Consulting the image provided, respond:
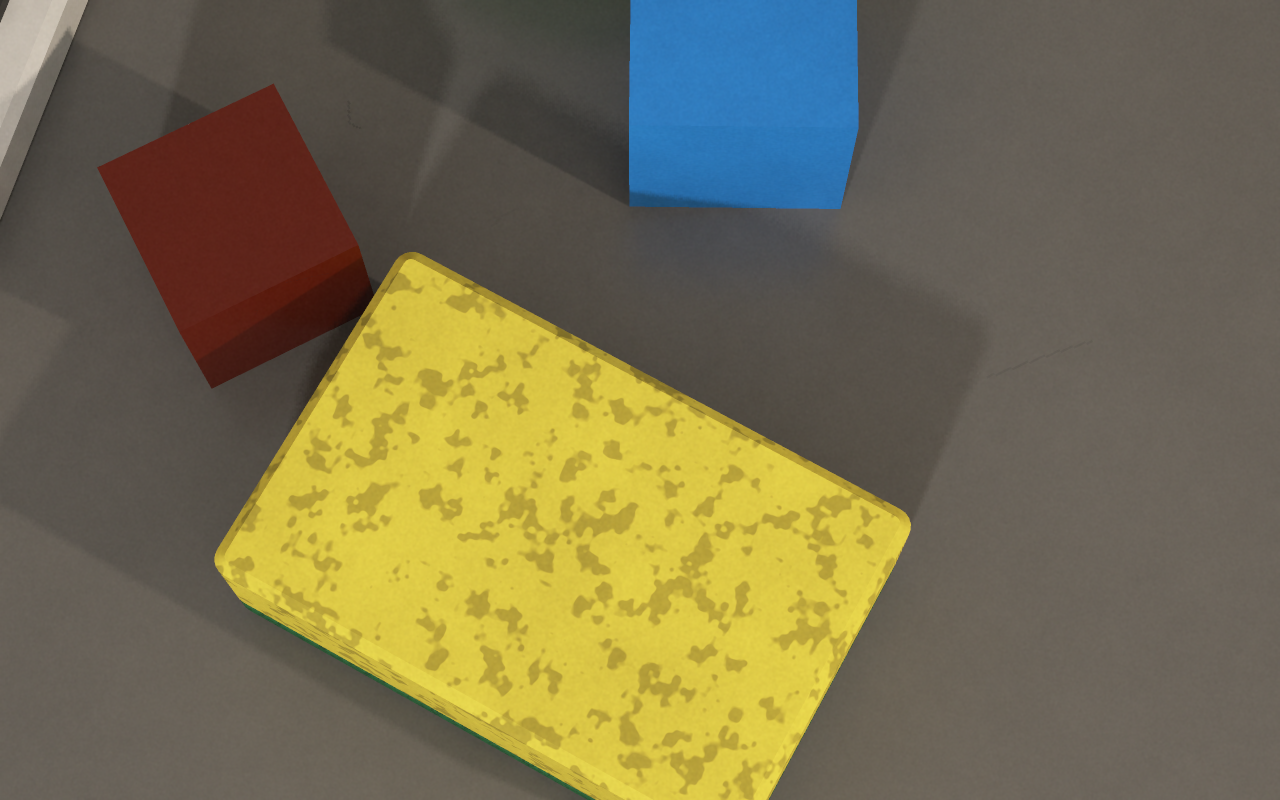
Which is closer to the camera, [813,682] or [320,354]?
[813,682]

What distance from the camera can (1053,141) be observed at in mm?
470

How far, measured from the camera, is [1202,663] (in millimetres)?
442

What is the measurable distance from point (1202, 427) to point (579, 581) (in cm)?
12.2

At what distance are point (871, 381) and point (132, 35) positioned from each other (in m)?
0.155

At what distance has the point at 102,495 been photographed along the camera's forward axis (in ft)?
1.478

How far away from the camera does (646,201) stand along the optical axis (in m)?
0.464

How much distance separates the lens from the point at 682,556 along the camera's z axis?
16.31 inches

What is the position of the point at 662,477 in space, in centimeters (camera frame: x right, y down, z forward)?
(0.4, 1.3, 41.8)

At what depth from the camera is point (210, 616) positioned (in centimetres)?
44.4

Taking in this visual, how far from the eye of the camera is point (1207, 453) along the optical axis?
45.3 cm

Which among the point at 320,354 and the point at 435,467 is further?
the point at 320,354

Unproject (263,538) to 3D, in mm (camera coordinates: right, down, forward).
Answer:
(-63, 23, 415)

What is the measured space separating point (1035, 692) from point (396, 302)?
0.131 metres

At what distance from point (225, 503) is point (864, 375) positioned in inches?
4.66

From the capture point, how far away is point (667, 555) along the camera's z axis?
1.360ft
